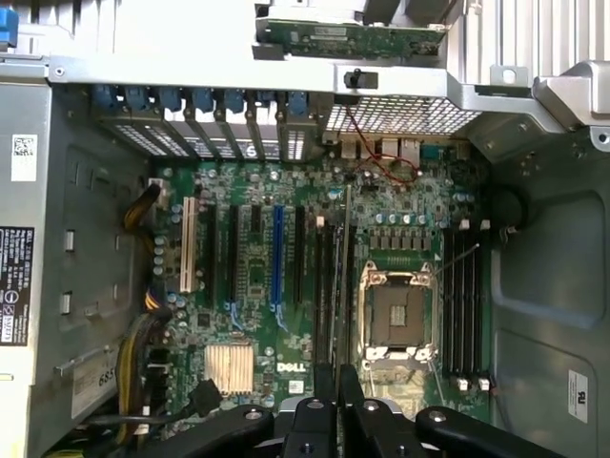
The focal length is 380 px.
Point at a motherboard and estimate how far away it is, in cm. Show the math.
Pixel: (287, 261)
Edges: (158, 278), (481, 280)
Apparent span = sqrt((481 - 158)^2 + (280 - 278)^2) = 323 px
True span ≈ 30.8 cm
Depth = focal length * true span / apparent span = 380 * 30.8 / 323 = 36.2 cm
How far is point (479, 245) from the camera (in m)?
0.362
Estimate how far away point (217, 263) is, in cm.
35.2
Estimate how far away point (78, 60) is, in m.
0.204
